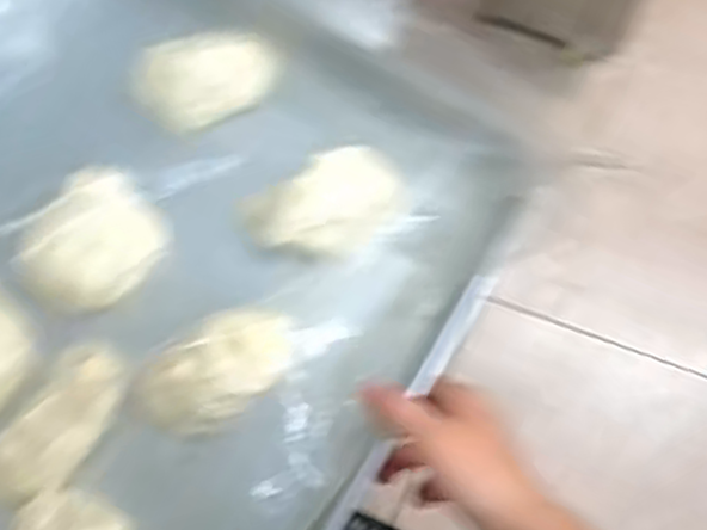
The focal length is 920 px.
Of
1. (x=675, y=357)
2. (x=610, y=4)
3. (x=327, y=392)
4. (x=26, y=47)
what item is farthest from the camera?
(x=675, y=357)

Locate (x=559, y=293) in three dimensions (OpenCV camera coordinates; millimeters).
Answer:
(320, 44, 1414)

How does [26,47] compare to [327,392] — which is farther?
[26,47]

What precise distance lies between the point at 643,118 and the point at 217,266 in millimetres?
1119

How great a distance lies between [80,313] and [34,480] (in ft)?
0.332

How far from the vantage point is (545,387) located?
1396 millimetres

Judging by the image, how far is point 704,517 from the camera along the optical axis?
1.315m

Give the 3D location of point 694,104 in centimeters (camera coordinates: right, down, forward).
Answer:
(56.1, -26.5, 149.1)

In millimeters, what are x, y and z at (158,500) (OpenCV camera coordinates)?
(-110, 133, 521)

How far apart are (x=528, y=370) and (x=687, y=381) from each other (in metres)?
0.239

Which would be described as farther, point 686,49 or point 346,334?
point 686,49

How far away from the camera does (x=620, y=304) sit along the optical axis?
1429 mm

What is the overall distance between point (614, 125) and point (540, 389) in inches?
18.15

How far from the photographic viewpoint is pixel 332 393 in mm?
524

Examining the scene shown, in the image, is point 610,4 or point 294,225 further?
point 610,4

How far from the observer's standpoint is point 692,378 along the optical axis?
4.497 ft

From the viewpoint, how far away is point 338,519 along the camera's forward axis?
0.490 metres

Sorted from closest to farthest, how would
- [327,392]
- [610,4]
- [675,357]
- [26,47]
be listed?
1. [327,392]
2. [26,47]
3. [610,4]
4. [675,357]

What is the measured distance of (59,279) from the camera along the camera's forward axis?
22.09 inches

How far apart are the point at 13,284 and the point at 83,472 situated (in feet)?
0.392

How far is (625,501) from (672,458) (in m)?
0.096

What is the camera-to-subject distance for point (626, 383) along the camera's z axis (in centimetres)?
138.7

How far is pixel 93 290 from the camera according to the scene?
56.5 centimetres
